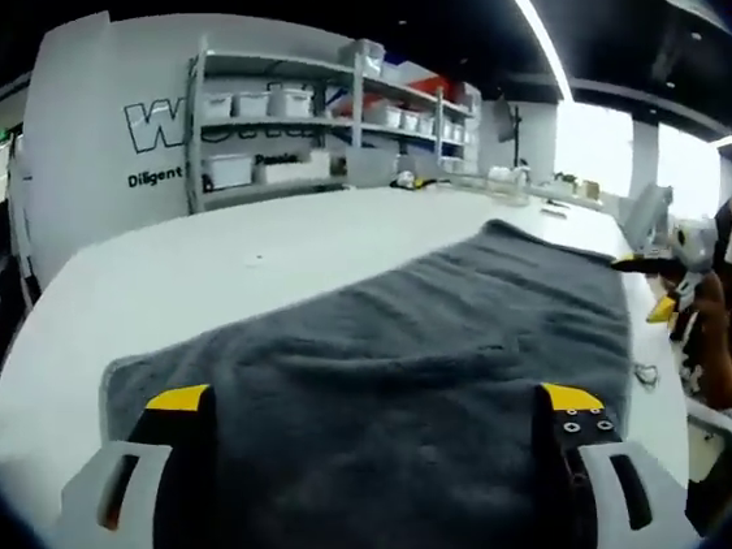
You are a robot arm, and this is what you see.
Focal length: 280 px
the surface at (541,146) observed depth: 477 cm.
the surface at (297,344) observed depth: 23 cm.
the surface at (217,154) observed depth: 213 cm.
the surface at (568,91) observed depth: 285 cm.
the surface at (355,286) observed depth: 33 cm.
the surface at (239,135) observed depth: 222 cm.
